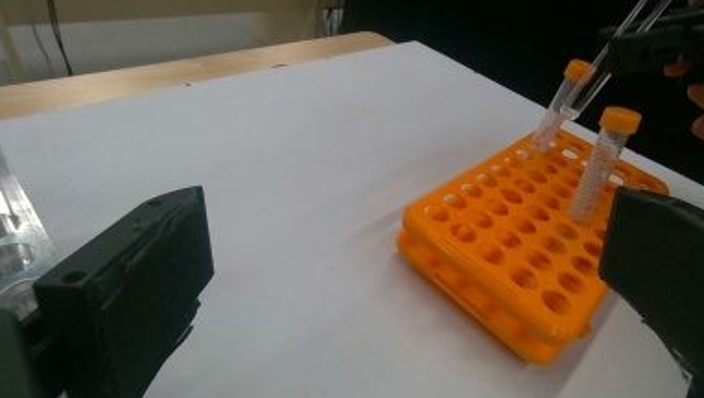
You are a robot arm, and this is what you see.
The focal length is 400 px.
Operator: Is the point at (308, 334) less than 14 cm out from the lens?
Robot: no
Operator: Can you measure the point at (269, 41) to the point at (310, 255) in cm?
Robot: It comes to 212.5 cm.
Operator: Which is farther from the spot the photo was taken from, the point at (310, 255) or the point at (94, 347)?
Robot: The point at (310, 255) lies farther out.
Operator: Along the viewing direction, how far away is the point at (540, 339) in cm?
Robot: It's 21.9 cm away.
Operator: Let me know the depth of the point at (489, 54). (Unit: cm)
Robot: Its depth is about 122.2 cm.
